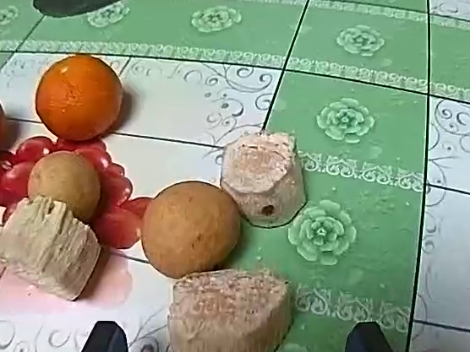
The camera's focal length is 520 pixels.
0.5 inches wide hole, the brown round fruit at x=192, y=223 pass or not
True or false?
false

Which sits further from the lens, the orange at x=79, y=94 or the brown round fruit at x=192, y=223? Tell me briefly.
I'd go with the orange.

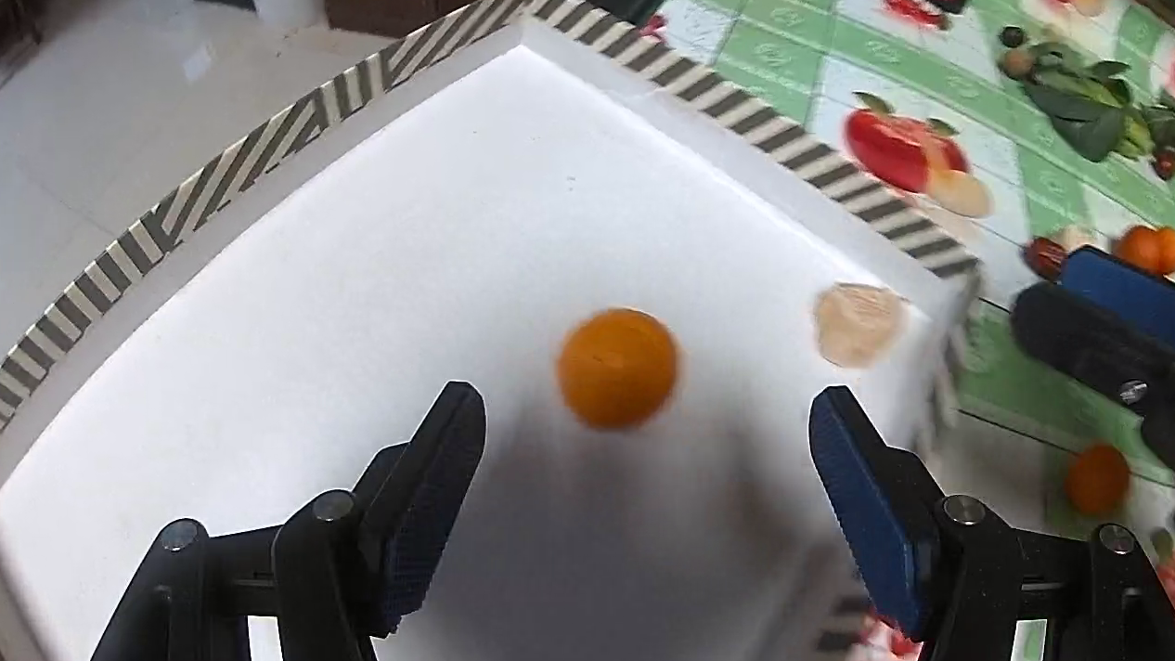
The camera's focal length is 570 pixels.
0.6 inches wide hole, the orange at x=618, y=364 pass or not
True or false?
false

